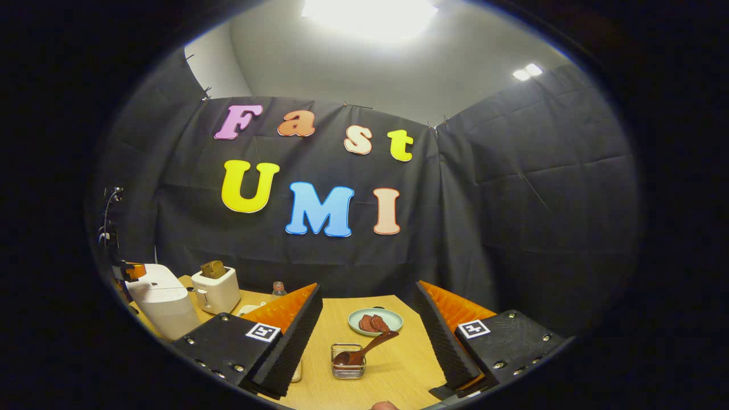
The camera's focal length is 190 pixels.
> Tell me: pixel (x=279, y=286) or pixel (x=480, y=180), which is nearer the camera?
pixel (x=279, y=286)
> Compared with pixel (x=364, y=172), is pixel (x=247, y=198) farther from the camera? Return a boolean.
false
> Checking: how far is pixel (x=363, y=163) from my camera right now?
100.0 centimeters
> Tell me how far into the scene pixel (x=482, y=248) sits, measured from the camera.
78.2 centimeters
> Work out how far pixel (x=279, y=286) is from pixel (x=364, y=172).
77.1 centimeters
